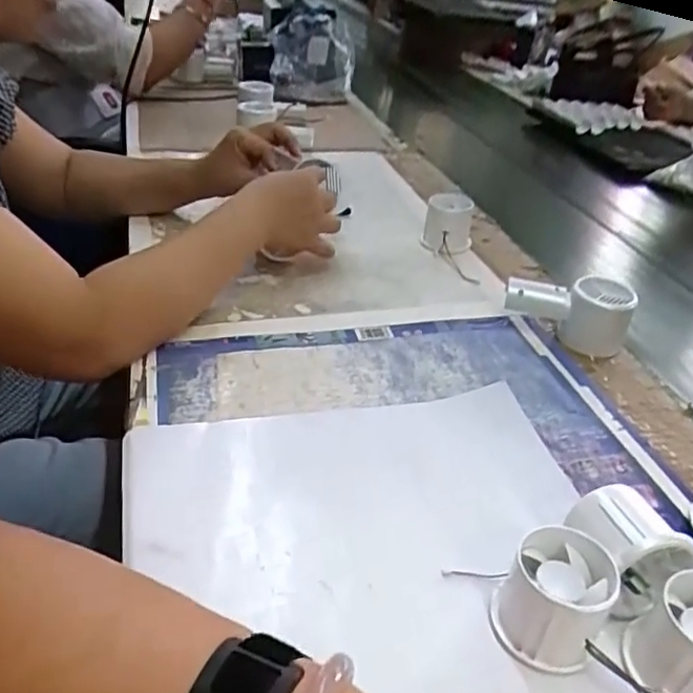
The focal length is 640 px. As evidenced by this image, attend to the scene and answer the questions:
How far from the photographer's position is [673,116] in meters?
1.340

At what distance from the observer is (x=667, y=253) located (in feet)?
4.262

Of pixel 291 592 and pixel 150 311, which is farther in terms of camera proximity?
pixel 150 311

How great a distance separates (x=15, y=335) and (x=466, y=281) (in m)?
0.421

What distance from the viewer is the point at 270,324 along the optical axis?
57.4cm

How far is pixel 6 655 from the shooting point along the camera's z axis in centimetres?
25.8

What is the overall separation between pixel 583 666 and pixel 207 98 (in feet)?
3.521

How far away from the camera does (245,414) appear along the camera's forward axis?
46.7 centimetres

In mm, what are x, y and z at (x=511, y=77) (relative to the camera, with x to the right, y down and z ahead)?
(414, -675, 1609)

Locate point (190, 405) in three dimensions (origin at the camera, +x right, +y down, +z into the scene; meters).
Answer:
(-0.115, 0.044, 0.471)

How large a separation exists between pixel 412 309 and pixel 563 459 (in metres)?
0.214

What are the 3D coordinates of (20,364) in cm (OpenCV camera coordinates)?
(-23.8, 1.3, 47.0)

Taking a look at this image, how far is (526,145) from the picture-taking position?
1484 millimetres

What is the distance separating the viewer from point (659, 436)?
0.497m

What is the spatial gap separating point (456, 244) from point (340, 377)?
0.925 ft

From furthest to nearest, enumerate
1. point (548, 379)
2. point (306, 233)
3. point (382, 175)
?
point (382, 175), point (306, 233), point (548, 379)

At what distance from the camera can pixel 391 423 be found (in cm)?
47.6

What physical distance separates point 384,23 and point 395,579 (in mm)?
2237

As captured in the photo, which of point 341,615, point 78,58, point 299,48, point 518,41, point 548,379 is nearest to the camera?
point 341,615

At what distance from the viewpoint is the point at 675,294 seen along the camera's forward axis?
1288mm

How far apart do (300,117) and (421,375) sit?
65.4cm

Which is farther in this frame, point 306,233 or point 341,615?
point 306,233
